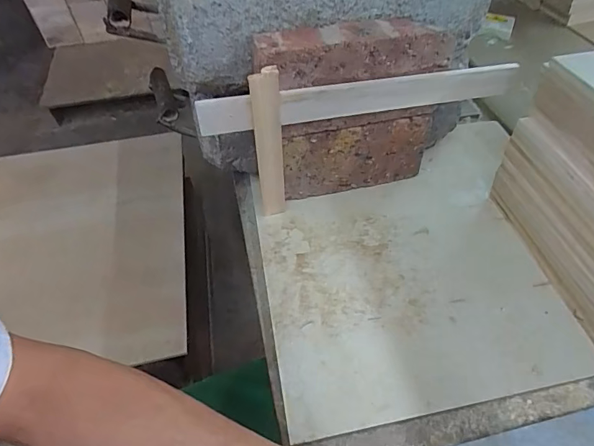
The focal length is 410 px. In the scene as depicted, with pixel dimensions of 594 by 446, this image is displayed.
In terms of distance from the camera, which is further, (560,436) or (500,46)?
(500,46)

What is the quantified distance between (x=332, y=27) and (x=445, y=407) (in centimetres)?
37.5

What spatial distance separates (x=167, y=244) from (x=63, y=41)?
1.917 metres

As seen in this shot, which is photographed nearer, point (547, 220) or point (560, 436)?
point (560, 436)

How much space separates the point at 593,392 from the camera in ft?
1.189

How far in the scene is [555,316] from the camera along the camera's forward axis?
1.339 ft

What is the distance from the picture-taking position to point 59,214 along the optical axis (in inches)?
35.65

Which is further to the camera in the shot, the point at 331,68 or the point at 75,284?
the point at 75,284

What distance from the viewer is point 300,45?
381mm

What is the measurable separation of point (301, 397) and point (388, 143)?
304 millimetres

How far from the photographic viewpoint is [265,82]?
380 millimetres

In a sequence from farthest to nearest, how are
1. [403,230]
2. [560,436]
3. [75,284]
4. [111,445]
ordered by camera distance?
[75,284] → [403,230] → [560,436] → [111,445]

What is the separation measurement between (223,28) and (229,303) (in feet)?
3.060

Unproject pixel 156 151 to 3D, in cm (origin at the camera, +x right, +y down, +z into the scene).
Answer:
(-34.6, -17.8, 104.1)

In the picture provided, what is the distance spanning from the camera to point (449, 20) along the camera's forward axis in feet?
1.428

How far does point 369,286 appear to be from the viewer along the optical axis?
442 millimetres

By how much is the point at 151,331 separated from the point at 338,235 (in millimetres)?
366

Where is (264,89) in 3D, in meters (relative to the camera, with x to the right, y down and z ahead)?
(-0.030, -0.124, 0.386)

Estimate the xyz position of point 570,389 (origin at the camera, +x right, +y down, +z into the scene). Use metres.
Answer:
(0.252, 0.154, 0.365)

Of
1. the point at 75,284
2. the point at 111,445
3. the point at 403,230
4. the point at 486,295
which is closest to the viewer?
the point at 111,445

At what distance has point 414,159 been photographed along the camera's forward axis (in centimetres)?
52.8

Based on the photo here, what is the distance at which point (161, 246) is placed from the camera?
819 mm

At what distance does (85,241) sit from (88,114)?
131.9cm
